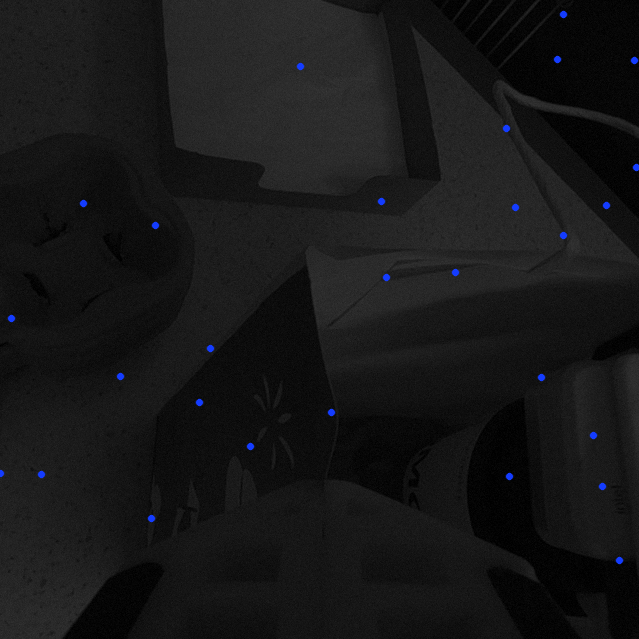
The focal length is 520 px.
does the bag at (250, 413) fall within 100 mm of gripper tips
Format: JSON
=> {"answer": true}
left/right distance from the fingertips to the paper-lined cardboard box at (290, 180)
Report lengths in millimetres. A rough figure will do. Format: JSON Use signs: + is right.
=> {"right_mm": -27}
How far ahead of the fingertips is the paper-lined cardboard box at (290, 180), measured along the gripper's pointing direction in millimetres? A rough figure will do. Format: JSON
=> {"answer_mm": 337}
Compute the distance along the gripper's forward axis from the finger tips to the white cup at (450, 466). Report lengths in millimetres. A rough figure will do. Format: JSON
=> {"answer_mm": 111}
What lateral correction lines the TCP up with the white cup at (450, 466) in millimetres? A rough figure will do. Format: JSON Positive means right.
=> {"right_mm": 57}
